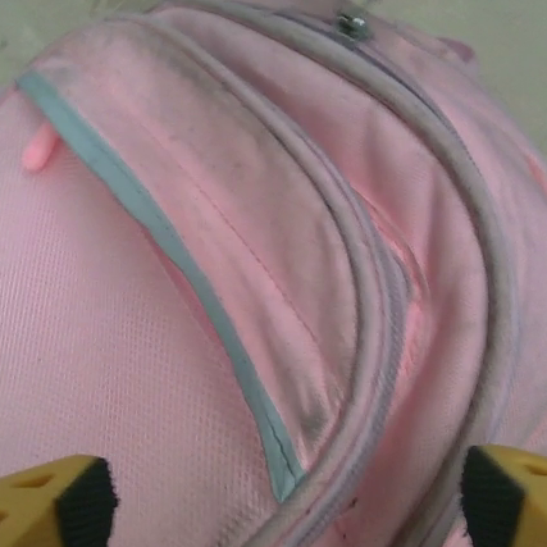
Which answer, left or right, is the mistaken side of the gripper where the grey strip at x=87, y=145 sits in the camera view?
Answer:
right
Do you disagree or agree: the gripper isn't to the left of the grey strip at x=87, y=145 in the wrist camera image.
Answer:
agree
